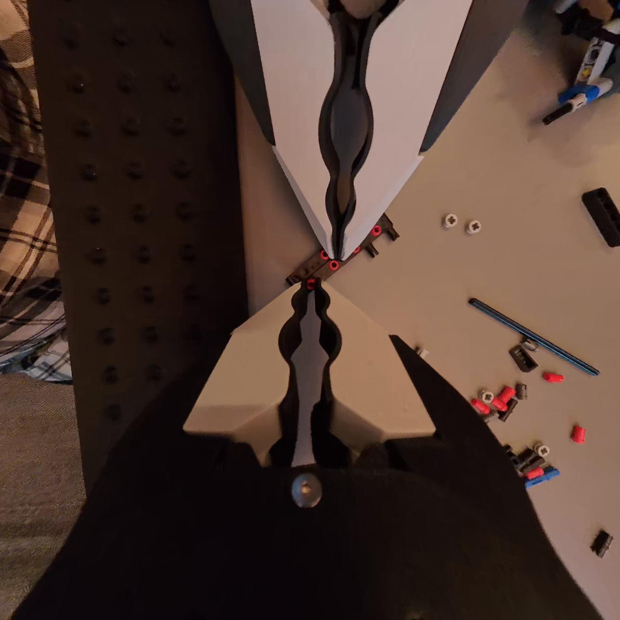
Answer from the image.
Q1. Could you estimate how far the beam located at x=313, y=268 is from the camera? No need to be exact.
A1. I'd say 16 cm.

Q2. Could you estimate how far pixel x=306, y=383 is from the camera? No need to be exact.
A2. I'd say 17 cm.

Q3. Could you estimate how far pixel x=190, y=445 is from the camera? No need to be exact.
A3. I'd say 6 cm.

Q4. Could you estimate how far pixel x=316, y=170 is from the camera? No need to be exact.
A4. I'd say 11 cm.

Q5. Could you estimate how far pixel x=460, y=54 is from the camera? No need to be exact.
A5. I'd say 8 cm.

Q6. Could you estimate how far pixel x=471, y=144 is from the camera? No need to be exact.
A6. I'd say 16 cm.

